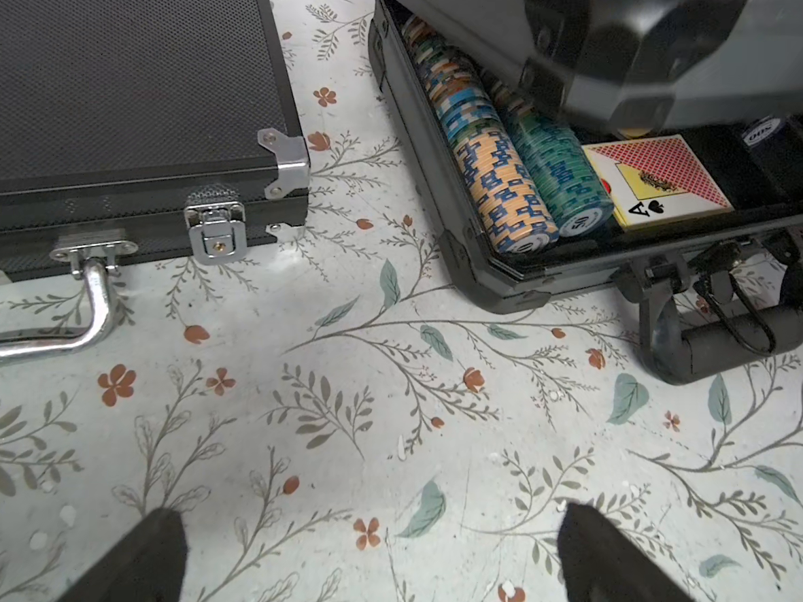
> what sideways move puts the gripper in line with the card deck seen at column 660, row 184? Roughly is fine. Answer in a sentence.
Measured sideways from the fingers, the position of the card deck seen at column 660, row 184 is 172 mm to the right.
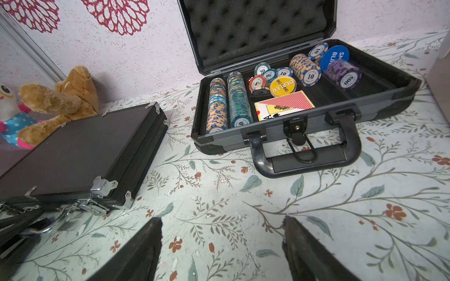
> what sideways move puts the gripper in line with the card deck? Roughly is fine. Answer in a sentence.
Measured sideways from the fingers, the position of the card deck is 106 mm to the right.
